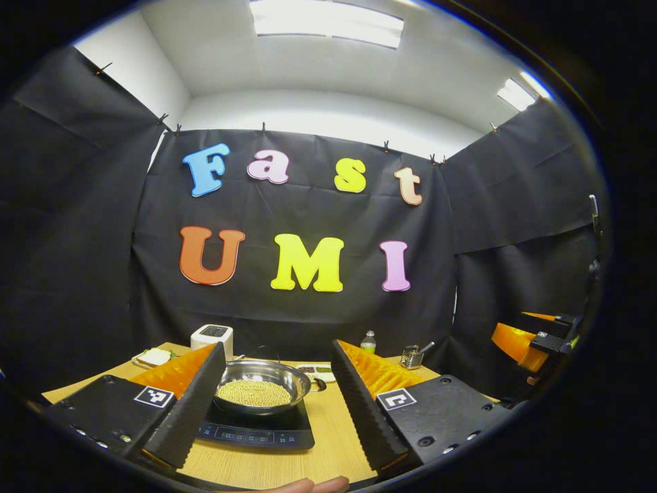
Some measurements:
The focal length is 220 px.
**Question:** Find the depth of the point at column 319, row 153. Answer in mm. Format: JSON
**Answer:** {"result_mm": 1235}

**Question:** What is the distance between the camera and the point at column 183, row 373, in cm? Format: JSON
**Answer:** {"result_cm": 7.9}

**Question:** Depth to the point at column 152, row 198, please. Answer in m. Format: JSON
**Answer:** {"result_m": 0.852}

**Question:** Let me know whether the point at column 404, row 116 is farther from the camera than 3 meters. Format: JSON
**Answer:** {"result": false}

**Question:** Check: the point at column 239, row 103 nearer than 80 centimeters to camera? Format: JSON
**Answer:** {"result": false}

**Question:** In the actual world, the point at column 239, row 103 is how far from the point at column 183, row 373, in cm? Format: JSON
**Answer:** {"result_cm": 242.5}

